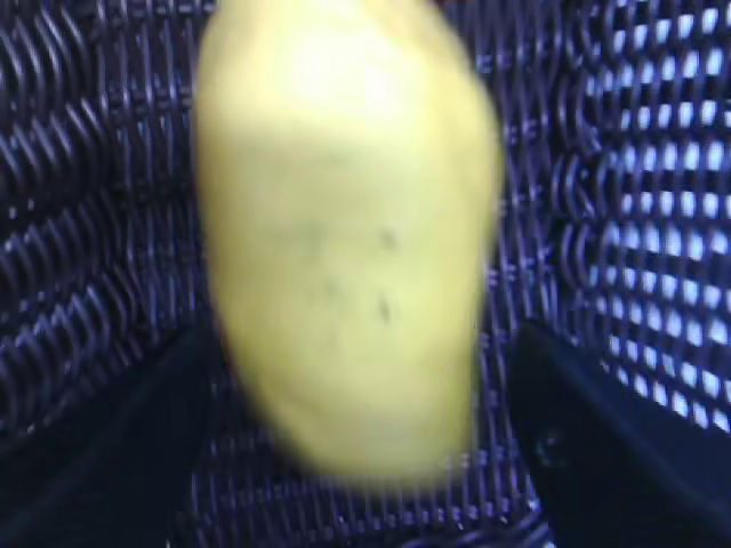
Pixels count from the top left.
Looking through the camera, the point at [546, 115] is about 17 cm away.
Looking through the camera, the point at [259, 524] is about 20 cm away.
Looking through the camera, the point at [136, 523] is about 8 cm away.
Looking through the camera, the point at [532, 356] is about 11 cm away.
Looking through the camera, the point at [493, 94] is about 17 cm away.
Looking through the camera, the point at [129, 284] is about 17 cm away.
